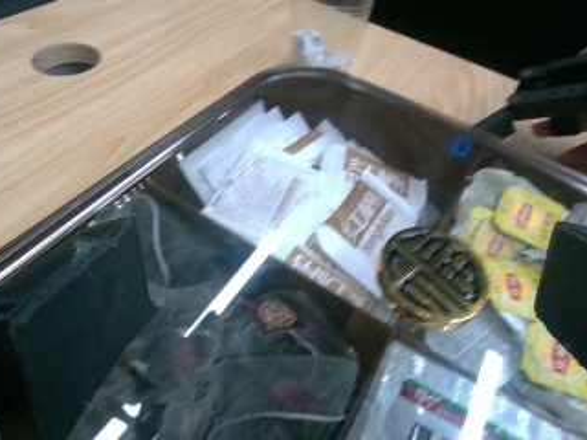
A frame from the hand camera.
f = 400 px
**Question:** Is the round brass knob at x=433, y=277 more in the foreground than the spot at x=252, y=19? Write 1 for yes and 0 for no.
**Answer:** 1

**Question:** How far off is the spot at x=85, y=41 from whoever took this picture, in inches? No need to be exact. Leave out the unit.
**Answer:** 13

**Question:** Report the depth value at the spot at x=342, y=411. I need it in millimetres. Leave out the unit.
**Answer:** 119

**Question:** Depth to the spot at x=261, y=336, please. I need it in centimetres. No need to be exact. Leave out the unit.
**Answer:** 15

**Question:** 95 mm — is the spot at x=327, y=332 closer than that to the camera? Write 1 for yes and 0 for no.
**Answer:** 0

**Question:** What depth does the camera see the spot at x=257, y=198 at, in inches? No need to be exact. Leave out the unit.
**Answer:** 8

